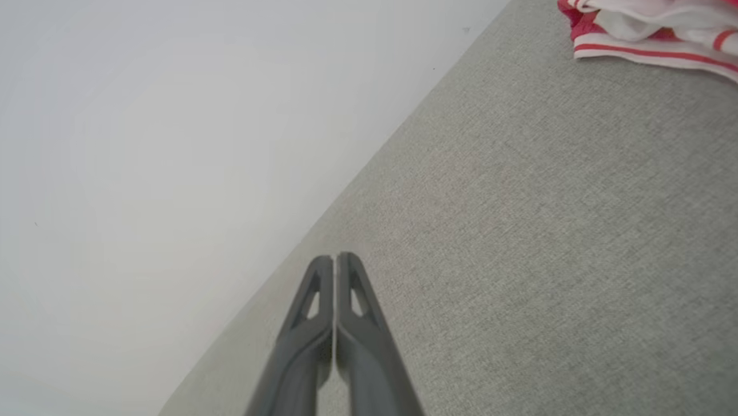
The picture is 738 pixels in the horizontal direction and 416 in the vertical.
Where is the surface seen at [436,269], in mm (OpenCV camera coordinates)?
(42, 39, 259)

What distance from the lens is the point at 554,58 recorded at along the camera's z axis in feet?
0.930

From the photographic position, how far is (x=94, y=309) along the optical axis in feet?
2.289

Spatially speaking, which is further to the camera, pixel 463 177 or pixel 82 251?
pixel 82 251

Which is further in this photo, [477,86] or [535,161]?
[477,86]

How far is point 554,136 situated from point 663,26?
0.072 m

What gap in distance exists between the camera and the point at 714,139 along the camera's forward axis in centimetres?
17.5

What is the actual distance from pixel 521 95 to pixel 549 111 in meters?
0.035

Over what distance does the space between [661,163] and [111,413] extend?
1115mm

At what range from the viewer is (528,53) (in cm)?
31.2

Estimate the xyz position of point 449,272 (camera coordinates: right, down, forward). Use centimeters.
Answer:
(4.8, 3.9, 25.0)

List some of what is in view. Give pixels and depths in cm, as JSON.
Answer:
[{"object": "garment", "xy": [709, 4], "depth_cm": 17.9}]

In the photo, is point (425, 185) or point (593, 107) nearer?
point (593, 107)

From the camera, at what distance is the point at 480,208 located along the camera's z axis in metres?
0.258

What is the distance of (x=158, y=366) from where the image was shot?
0.820 meters

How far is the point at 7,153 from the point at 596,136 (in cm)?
72.3

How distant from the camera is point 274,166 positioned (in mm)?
636

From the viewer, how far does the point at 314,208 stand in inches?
26.96
